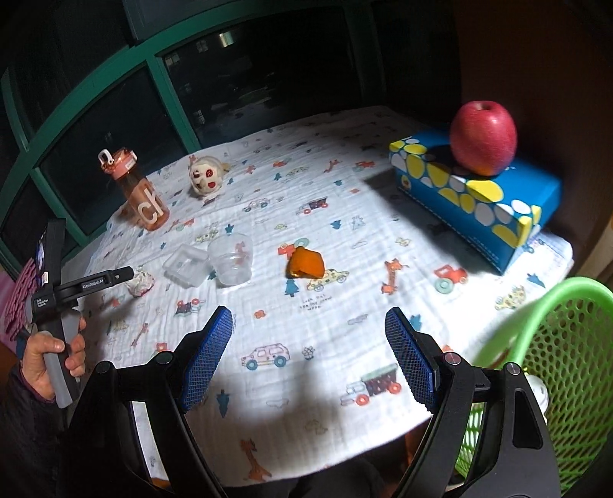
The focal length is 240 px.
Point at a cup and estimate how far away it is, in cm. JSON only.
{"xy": [231, 259], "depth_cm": 33.8}
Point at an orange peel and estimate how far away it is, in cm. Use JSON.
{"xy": [305, 263], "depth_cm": 28.6}
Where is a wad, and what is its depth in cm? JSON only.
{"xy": [141, 282], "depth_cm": 33.1}
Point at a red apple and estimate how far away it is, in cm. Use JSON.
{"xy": [483, 138], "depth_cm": 16.9}
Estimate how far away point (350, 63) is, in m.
0.60
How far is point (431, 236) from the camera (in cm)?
28.2
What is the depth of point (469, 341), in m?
0.18
